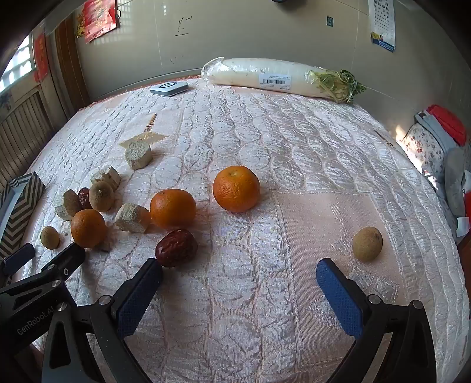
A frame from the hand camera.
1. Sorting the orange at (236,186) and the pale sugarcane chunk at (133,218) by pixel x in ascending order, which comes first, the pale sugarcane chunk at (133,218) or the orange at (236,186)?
the pale sugarcane chunk
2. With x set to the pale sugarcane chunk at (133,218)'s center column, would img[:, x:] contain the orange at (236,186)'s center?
yes
